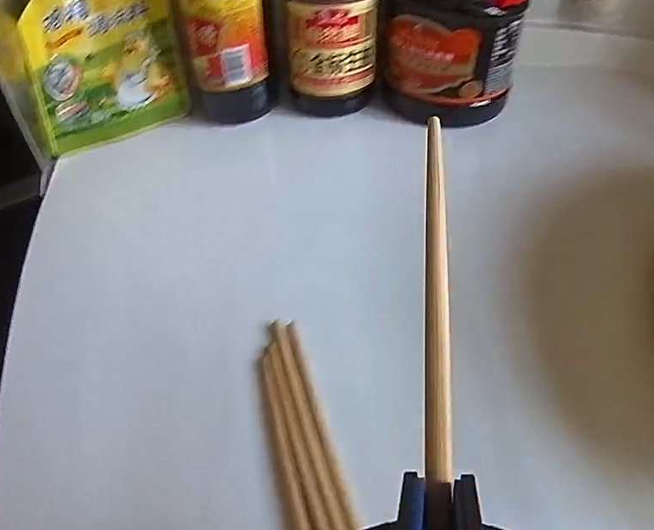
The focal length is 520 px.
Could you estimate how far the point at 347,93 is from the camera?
37.6 cm

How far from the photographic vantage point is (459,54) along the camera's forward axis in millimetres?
327

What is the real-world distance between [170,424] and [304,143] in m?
0.219

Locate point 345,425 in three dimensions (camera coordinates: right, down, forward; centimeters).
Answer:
(0.8, 7.7, 24.4)

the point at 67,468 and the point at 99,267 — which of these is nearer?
the point at 67,468

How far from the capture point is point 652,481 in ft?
0.677

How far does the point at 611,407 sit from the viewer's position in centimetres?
23.5

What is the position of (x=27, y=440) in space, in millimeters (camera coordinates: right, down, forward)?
(-178, 89, 254)

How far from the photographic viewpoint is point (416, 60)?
0.344 metres

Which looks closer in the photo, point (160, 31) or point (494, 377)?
point (494, 377)

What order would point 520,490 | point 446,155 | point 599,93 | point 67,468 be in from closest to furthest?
point 520,490
point 67,468
point 446,155
point 599,93

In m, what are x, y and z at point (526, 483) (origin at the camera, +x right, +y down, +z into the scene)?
(0.092, 0.102, 0.216)

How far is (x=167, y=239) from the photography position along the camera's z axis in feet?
1.088

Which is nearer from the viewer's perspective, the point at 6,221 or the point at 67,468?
the point at 67,468

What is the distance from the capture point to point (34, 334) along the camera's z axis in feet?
0.977

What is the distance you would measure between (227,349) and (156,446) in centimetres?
6.4

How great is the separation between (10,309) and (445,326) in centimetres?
30.7

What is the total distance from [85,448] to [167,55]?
0.950 feet

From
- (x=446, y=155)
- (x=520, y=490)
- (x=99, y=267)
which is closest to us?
(x=520, y=490)

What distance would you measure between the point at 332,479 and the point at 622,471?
0.145 metres

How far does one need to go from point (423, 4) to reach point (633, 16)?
251mm

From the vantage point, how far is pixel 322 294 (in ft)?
0.962

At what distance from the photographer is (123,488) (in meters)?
0.233
